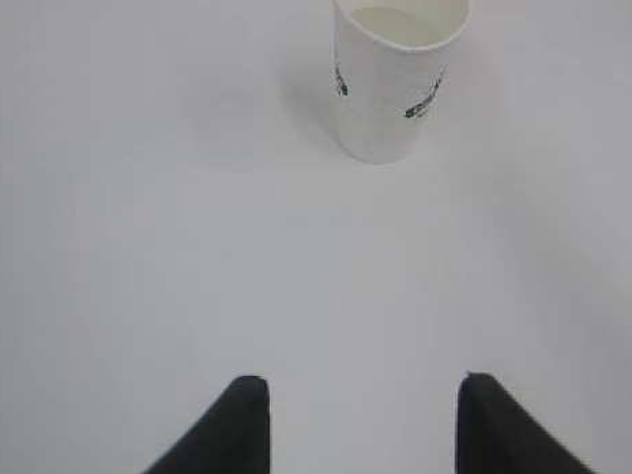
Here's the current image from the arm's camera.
(1) Point to the paper cup.
Solution: x=395, y=59
(2) depth of the point at x=6, y=234
[cm] Roughly is fine. Say it as you would aloud.
Solution: Forty-three centimetres.
(3) What's the camera depth reading for the point at x=493, y=309, in cm? Roughly is fine. Say it as you would aloud.
Solution: Forty-one centimetres.
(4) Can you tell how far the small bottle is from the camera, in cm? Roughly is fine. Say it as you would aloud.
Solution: No small bottle visible.
